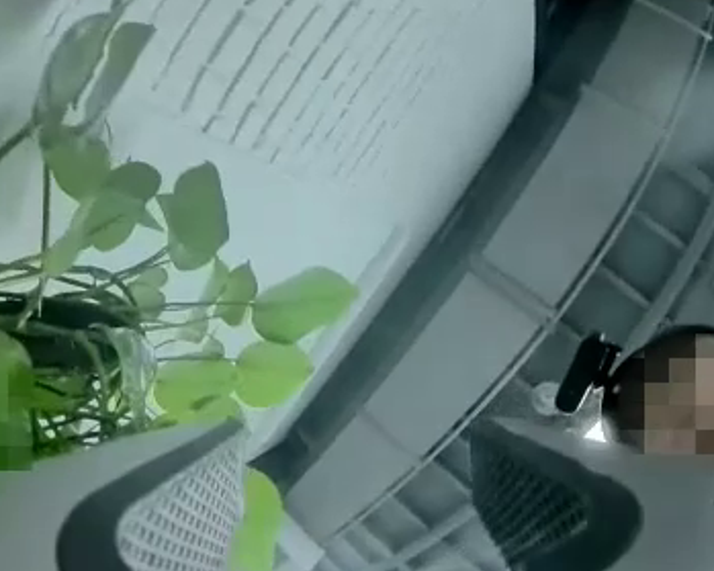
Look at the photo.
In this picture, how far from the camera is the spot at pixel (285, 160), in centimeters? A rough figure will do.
79 cm.

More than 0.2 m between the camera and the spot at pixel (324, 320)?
Yes.

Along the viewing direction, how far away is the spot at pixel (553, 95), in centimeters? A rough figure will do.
186 cm.

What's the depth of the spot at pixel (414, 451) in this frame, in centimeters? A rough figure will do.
204 cm.

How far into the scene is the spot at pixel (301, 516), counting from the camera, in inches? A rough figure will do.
100 in.

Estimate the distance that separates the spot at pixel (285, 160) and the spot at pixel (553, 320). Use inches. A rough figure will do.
67 in.

